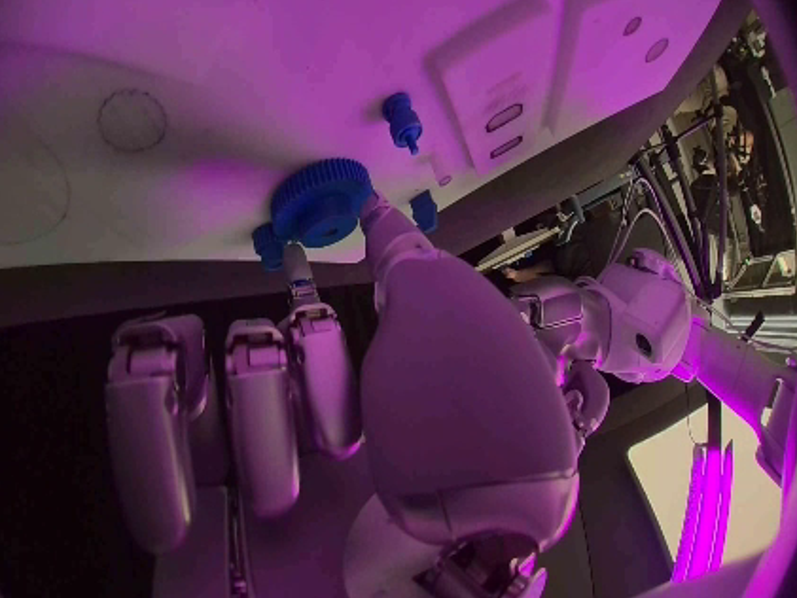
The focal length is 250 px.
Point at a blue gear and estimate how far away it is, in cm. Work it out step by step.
Pixel: (318, 205)
Edge pixels: (321, 161), (321, 246)
Size in pixels = 246 - 161 = 85 px
Physical size ~ 4.5 cm
Depth = focal length * physical size / size in pixels = 250 * 4.5 / 85 = 13.2 cm
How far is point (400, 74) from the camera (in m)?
0.084
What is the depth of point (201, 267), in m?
0.167
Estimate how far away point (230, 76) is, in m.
0.059
